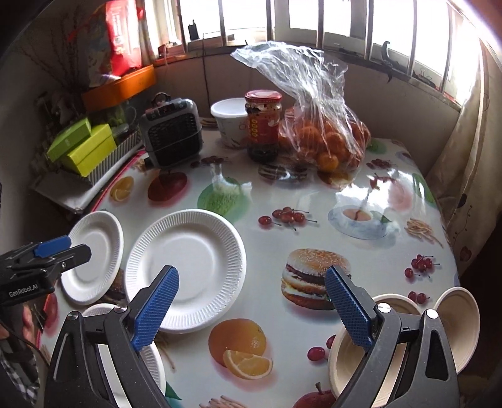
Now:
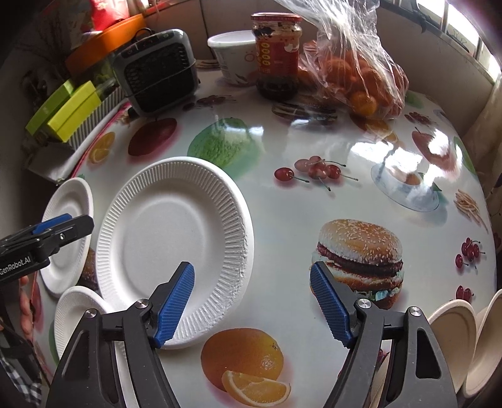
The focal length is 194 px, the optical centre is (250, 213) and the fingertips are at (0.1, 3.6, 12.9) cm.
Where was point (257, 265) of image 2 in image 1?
[248, 278]
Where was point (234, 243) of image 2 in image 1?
[234, 263]
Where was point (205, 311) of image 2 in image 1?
[214, 305]
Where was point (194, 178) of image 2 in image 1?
[206, 223]
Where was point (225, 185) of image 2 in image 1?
[228, 228]
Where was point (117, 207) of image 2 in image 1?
[145, 240]
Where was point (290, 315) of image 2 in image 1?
[269, 309]
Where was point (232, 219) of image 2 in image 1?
[232, 249]
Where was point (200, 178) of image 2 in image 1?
[210, 223]
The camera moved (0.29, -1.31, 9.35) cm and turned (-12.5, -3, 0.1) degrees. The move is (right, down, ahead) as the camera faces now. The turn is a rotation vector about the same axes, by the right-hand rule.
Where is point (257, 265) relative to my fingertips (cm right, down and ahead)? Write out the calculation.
Match in image 1: (248, 278)
Lens distortion: too large to triangulate
Estimated depth ≈ 15.3 cm
Right of the camera = (x - centre x) × depth / focal length = (257 - 250) × 15.3 / 194 = 0.6 cm
Down from the camera = (y - centre y) × depth / focal length = (265 - 213) × 15.3 / 194 = 4.1 cm
From the fingertips = (right, down, depth) - fingertips = (0.6, 4.1, 15.3) - (0.1, 3.6, 12.9) = (0.5, 0.5, 2.4) cm
Between the fingers? no
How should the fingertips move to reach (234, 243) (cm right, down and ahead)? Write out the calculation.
Match in image 1: (234, 263)
Lens distortion: small
Corrected for the turn = (234, 263) rotated by (12.5, 3, -0.1) degrees = (245, 220)
Disparity in y = 220 - 243 = -23 px
Pixels from centre = 220 - 213 = 7 px
Depth = (focal length × move down - pixels from centre × move ahead) / disparity = (194 × (-1.31) - 7 × 9.35) / (-23) = (-254.14 - 65.45) / (-23) = -319.59 / (-23) = 13.9 cm
Right of the camera = (x - centre x) × depth / focal length = (234 - 250) × 13.9 / 194 = -1.1 cm
Down from the camera = (y - centre y) × depth / focal length = (243 - 213) × 13.9 / 194 = 2.1 cm
From the fingertips = (right, down, depth) - fingertips = (-1.1, 2.1, 13.9) - (0.1, 3.6, 12.9) = (-1.2, -1.5, 1.0) cm
Between the fingers? maybe
